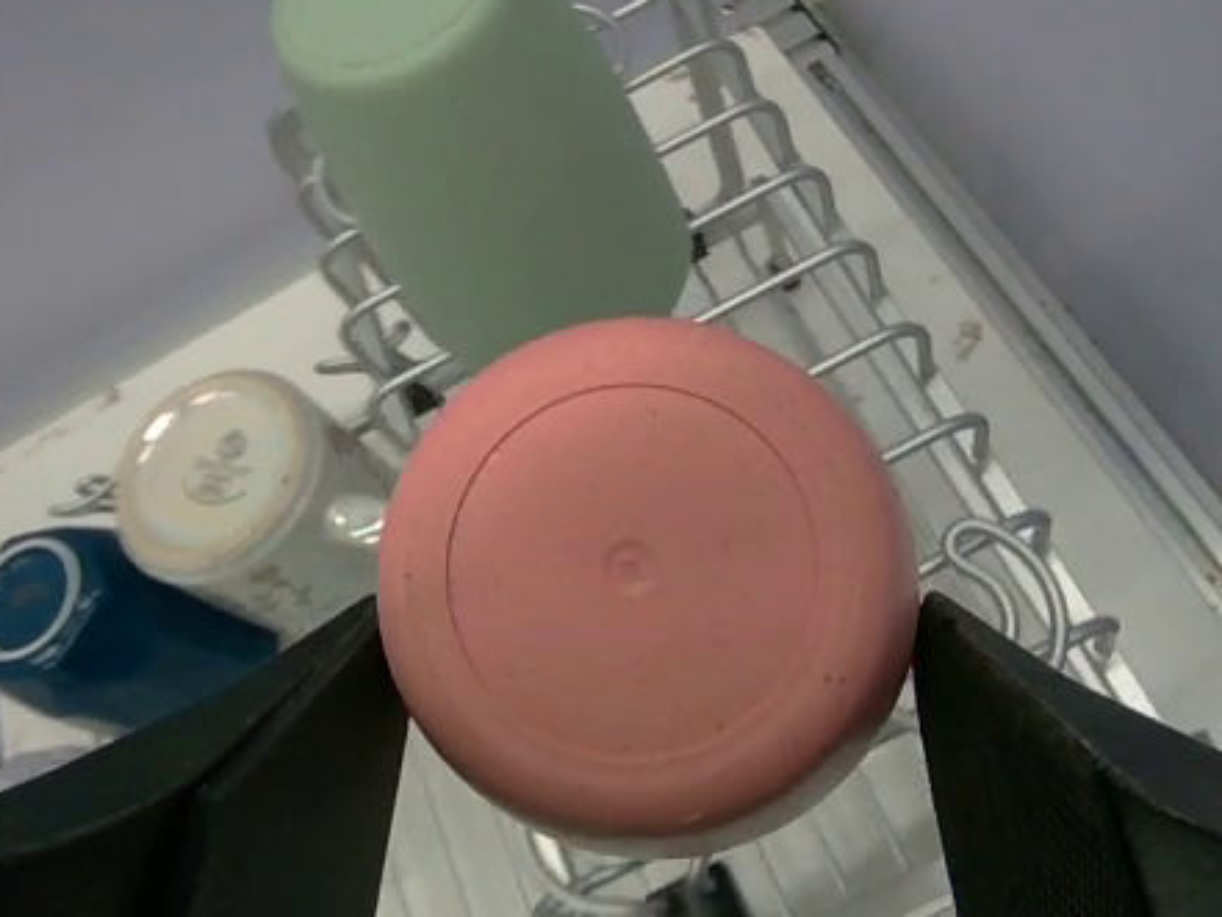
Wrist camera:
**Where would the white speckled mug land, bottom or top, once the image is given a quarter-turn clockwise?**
top

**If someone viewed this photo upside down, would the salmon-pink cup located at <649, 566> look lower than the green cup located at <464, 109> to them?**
no

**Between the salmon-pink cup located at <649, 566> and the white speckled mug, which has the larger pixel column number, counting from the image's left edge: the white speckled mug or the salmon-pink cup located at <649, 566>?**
the salmon-pink cup

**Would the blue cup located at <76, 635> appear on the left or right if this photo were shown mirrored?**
right

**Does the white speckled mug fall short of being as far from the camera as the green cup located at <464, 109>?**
no

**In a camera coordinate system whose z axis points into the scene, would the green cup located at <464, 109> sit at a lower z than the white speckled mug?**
yes

